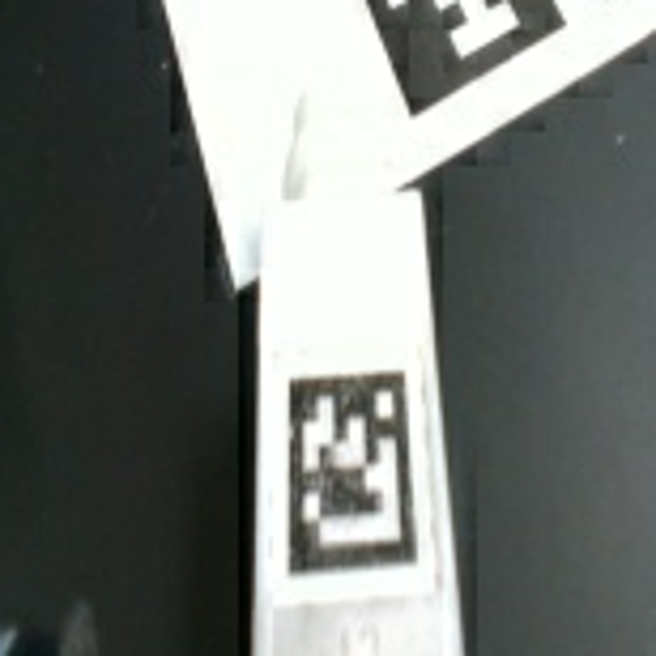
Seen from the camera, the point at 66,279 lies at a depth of 0.16 metres.
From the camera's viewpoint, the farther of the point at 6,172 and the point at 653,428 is the point at 6,172.
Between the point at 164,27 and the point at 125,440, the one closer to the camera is the point at 125,440.
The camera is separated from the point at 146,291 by 0.16 metres.
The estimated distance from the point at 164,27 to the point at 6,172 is 0.05 metres.
